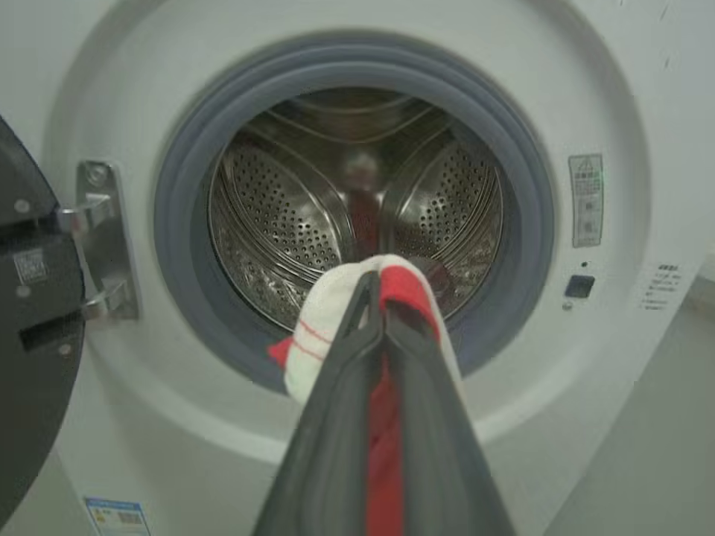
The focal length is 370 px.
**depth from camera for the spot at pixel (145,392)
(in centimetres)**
38.5

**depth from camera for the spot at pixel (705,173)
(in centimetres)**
25.7

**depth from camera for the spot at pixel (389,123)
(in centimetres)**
62.5

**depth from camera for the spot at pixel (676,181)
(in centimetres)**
26.1

